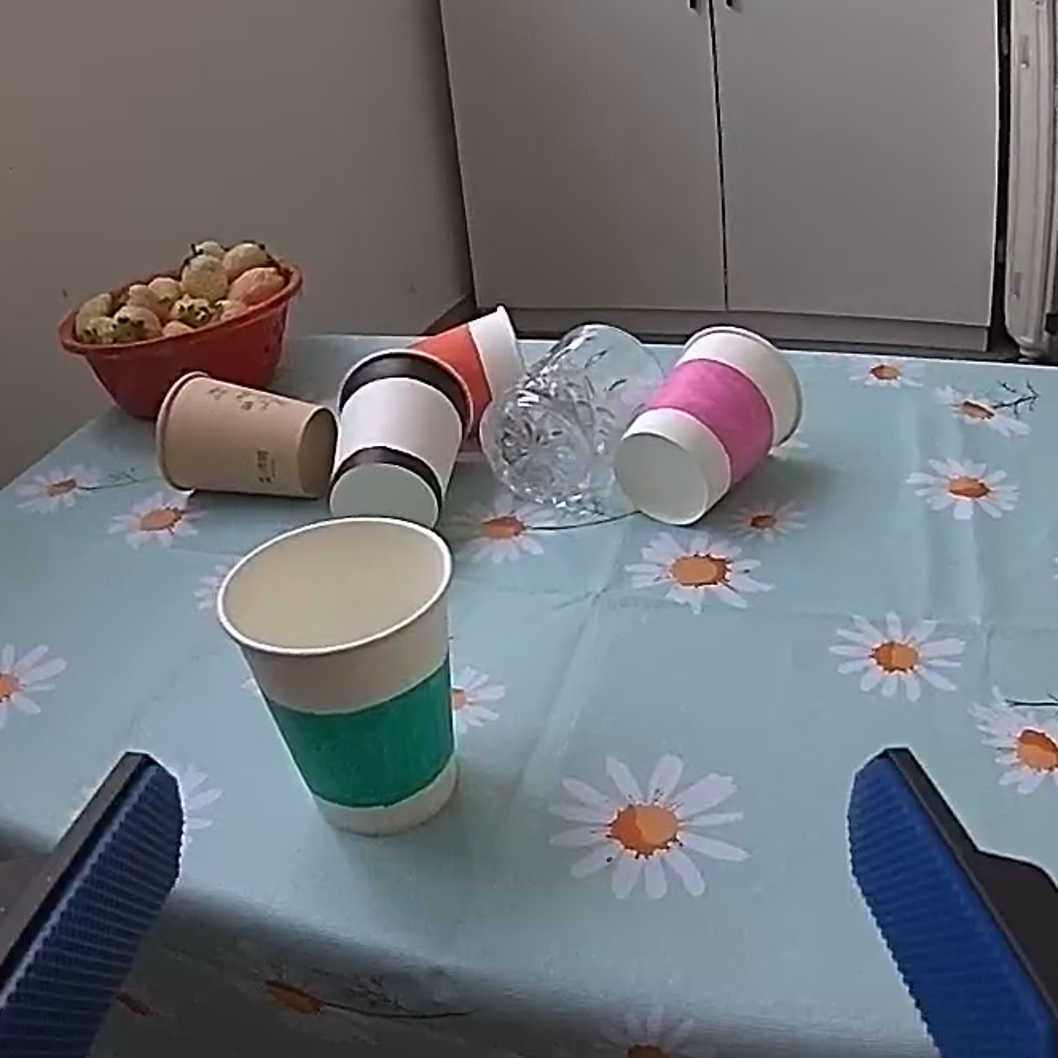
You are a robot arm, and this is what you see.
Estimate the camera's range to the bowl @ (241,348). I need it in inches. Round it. 25
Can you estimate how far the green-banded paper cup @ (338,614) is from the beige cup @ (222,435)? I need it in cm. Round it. 23
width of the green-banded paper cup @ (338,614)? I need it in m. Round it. 0.06
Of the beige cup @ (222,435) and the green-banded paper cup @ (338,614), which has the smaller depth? green-banded paper cup
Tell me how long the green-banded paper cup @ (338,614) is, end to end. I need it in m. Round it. 0.11
